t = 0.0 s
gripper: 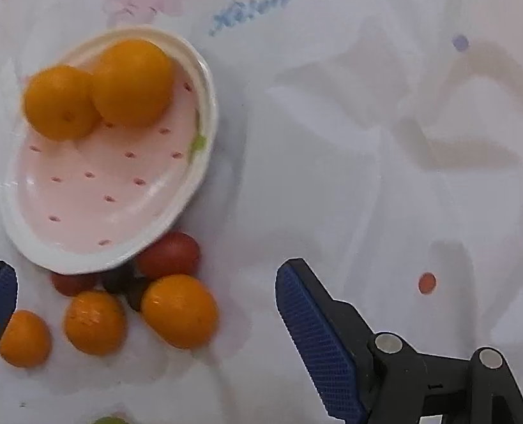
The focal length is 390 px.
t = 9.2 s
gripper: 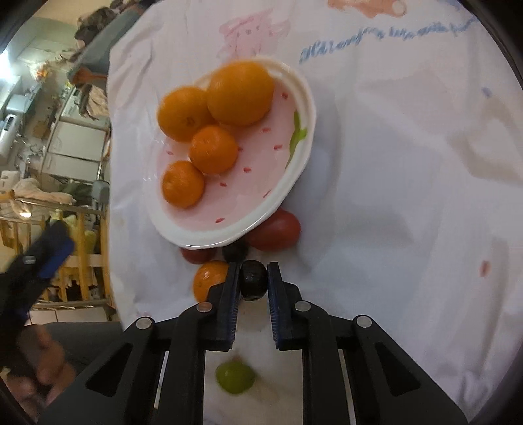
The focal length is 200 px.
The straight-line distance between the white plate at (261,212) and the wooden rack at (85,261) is 1.58m.
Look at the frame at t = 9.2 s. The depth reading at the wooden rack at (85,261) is 1.06m.
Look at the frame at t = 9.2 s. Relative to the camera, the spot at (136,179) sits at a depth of 0.24m.
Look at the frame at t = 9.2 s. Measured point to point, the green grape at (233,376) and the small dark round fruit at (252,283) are 0.09m apart.
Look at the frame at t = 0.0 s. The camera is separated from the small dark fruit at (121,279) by 0.24m.
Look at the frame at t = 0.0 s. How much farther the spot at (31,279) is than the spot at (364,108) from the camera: 0.05m.
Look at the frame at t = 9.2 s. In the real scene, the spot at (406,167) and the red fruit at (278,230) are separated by 0.09m, point to point.
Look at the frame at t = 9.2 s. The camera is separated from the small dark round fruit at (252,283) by 0.11m.
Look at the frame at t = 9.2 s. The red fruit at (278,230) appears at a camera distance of 0.13m.
